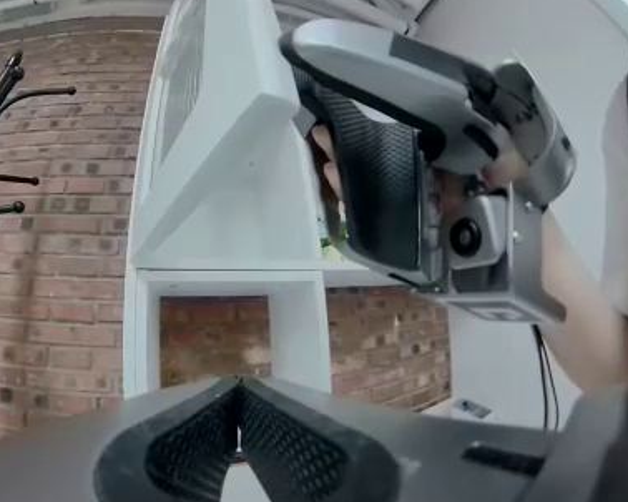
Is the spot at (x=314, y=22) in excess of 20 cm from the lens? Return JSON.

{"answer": false}

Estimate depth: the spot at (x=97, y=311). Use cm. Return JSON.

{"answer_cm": 45.0}

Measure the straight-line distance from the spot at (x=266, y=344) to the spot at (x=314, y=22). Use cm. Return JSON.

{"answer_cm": 66.8}

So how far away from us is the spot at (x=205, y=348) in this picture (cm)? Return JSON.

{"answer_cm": 56.4}

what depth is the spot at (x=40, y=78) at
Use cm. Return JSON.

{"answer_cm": 45.9}

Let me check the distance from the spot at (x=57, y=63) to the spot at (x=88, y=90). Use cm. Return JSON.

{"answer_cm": 26.8}

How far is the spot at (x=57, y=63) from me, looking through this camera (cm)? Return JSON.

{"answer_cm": 50.3}

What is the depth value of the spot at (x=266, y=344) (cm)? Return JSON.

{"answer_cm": 64.6}

